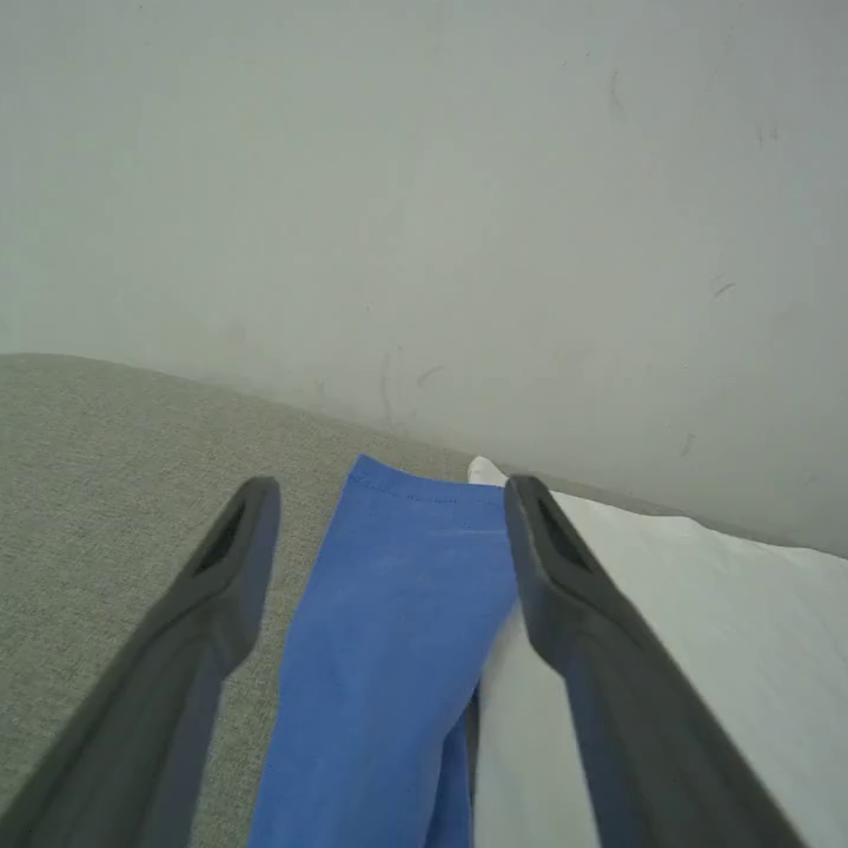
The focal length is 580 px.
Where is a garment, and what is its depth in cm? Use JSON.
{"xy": [408, 598], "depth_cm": 23.1}
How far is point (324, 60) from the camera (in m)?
0.378
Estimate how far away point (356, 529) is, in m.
0.269
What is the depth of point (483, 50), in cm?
35.6
